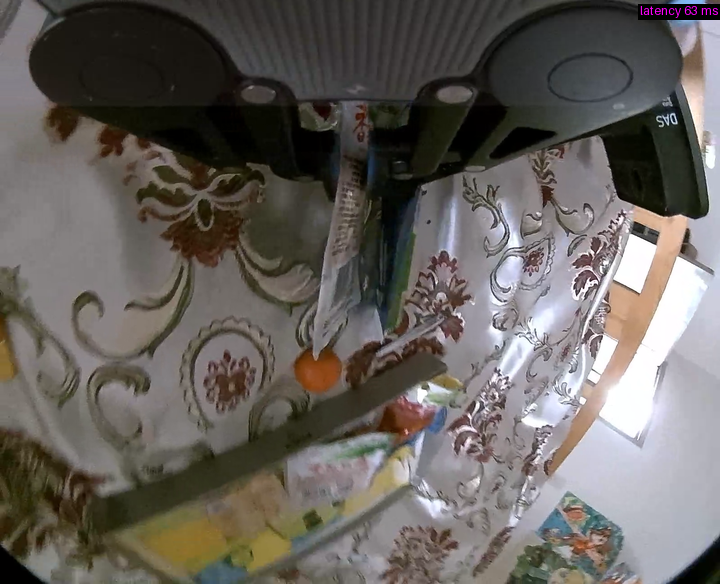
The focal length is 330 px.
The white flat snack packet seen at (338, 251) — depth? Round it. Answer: 5 inches.
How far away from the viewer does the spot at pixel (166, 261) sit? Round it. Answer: 6 inches.
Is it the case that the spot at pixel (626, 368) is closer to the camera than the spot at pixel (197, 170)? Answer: No.
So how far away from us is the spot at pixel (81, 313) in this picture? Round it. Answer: 5 inches.
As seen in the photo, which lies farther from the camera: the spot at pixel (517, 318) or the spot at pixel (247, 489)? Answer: The spot at pixel (517, 318).
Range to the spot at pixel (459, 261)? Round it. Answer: 12 inches.
